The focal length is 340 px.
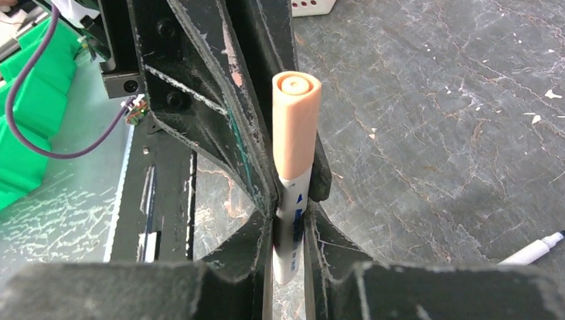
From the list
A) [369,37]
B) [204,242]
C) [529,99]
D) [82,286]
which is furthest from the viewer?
[369,37]

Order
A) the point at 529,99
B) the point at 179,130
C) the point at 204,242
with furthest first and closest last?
the point at 204,242, the point at 529,99, the point at 179,130

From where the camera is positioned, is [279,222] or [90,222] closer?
[279,222]

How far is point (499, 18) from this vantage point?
31.1 cm

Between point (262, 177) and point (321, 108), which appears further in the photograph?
point (321, 108)

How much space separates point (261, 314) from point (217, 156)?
0.071 m

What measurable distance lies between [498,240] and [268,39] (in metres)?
0.212

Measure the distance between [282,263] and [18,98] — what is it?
686 mm

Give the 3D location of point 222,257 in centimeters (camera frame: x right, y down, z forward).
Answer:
(-1.5, 2.4, 8.1)

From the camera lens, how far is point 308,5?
437mm

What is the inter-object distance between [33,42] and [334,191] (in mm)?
880

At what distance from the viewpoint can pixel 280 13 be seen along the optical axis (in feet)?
0.374

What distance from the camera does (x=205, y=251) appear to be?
0.339 metres

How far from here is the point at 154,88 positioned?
0.138 metres

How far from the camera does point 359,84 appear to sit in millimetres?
354

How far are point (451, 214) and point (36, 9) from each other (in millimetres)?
1499

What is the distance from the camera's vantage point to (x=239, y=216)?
0.341m

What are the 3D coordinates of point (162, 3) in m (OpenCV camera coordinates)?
(-0.043, -0.057, 0.123)

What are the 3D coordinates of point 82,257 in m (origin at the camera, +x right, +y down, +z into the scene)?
(-0.250, 0.122, 0.423)

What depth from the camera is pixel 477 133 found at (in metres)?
0.267

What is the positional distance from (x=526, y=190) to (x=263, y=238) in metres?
0.223

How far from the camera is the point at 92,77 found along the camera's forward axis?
0.711m

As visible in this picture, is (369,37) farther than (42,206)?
No
